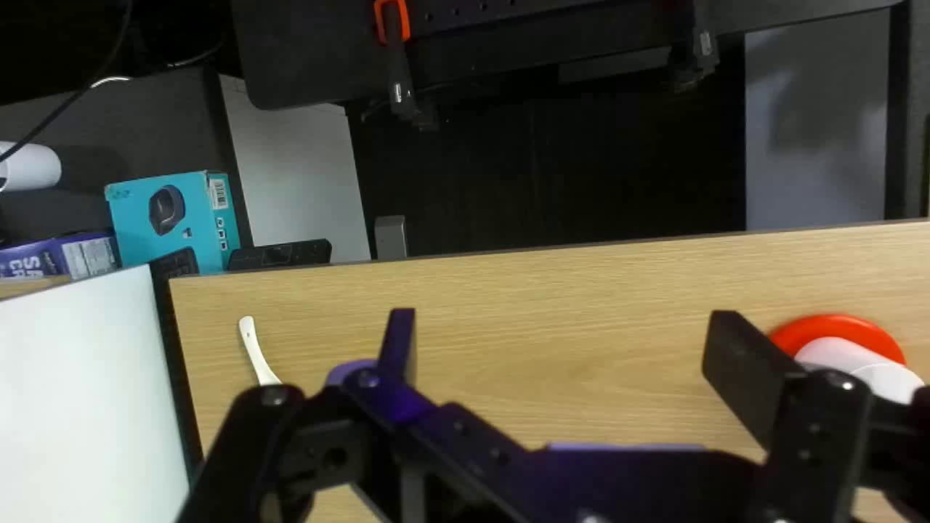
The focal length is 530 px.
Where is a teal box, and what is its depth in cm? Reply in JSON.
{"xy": [172, 215], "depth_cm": 78.2}
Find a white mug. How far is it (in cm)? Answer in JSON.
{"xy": [30, 169], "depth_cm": 82.0}
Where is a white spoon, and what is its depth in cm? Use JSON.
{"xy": [247, 324], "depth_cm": 62.0}
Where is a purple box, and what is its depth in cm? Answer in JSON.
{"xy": [78, 255], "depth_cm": 77.4}
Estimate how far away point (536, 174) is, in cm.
126.4
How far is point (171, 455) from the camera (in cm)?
70.3
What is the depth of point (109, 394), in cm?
62.8
